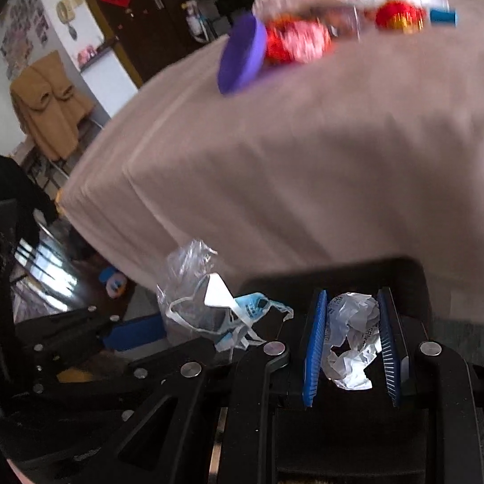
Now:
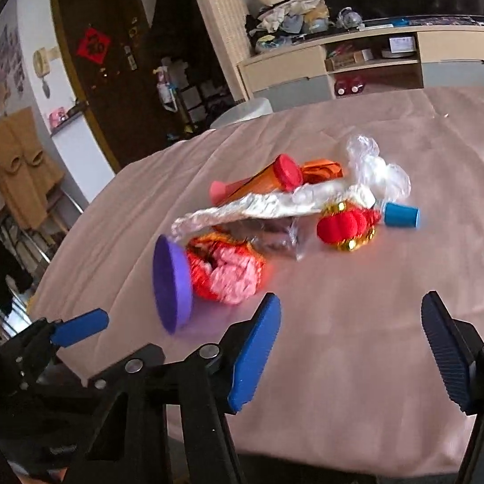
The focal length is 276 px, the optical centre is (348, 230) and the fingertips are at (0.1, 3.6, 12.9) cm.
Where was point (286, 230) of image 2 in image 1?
[350, 13]
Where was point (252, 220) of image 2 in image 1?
[321, 8]
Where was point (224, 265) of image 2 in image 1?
[296, 32]
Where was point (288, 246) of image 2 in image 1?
[351, 25]
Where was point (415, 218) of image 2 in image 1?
[454, 18]
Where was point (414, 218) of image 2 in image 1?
[454, 18]
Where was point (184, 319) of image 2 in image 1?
[252, 75]
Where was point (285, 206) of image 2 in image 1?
[350, 0]
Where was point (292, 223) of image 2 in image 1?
[355, 9]
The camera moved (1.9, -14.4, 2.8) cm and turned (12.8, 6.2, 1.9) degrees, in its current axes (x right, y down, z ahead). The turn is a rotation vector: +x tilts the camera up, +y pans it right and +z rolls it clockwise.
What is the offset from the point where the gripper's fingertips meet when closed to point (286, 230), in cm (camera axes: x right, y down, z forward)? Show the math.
In image 1: (350, 13)
Lens distortion: too large to triangulate
Depth by eye ≈ 19.0 cm
Right of the camera = (x − centre x) × depth / focal length = (286 − 348) × 19.0 / 276 = -4.3 cm
Down from the camera = (y − centre y) × depth / focal length = (230 − 230) × 19.0 / 276 = 0.0 cm
From the fingertips = (right, down, depth) − fingertips = (-4.3, 0.0, 19.0) − (0.1, 3.6, 12.9) = (-4.4, -3.6, 6.1) cm
Between the fingers? no
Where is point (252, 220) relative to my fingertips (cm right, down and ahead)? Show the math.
In image 1: (321, 8)
Lens distortion: too large to triangulate
Depth by eye ≈ 18.9 cm
Right of the camera ≈ -6.9 cm
Down from the camera ≈ -0.7 cm
From the fingertips = (right, down, depth) − fingertips = (-6.9, -0.7, 18.9) − (0.1, 3.6, 12.9) = (-7.0, -4.3, 6.0) cm
Between the fingers? no
